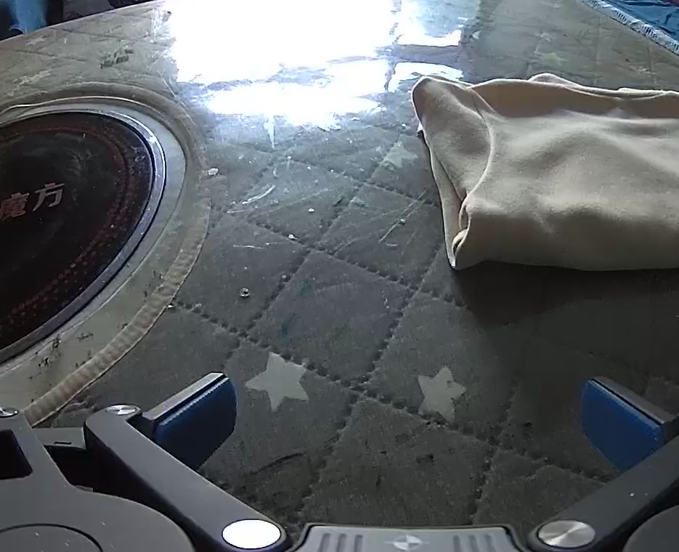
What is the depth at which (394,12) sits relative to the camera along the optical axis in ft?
1.54

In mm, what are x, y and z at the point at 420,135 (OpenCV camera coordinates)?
(48, -84, 312)

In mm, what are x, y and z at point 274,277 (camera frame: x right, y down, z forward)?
(-29, 1, 237)

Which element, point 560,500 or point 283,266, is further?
point 283,266

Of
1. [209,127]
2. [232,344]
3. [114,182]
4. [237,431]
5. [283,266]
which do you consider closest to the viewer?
[237,431]

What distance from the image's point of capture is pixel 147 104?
0.35m

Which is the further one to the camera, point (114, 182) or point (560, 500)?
point (114, 182)

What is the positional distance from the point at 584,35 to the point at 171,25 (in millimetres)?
408

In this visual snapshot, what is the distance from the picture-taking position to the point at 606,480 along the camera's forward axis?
0.17m

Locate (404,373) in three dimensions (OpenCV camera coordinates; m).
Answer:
(0.024, 0.037, 0.202)

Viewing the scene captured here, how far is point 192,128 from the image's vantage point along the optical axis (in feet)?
1.06

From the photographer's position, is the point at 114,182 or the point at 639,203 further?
the point at 114,182

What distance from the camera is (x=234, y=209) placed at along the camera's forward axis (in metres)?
0.27

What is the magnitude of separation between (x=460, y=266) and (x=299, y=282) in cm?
7.0

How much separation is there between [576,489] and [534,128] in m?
0.20

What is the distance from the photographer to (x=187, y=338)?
0.705 ft

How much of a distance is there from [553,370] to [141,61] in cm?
38.8

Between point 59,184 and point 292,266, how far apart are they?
0.17 meters

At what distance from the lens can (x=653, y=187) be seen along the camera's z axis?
0.24 meters

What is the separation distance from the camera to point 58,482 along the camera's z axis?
0.07 metres

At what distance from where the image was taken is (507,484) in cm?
16.9

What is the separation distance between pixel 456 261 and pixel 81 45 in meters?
0.43

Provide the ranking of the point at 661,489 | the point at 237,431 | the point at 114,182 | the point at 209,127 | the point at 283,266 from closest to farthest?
the point at 661,489
the point at 237,431
the point at 283,266
the point at 114,182
the point at 209,127
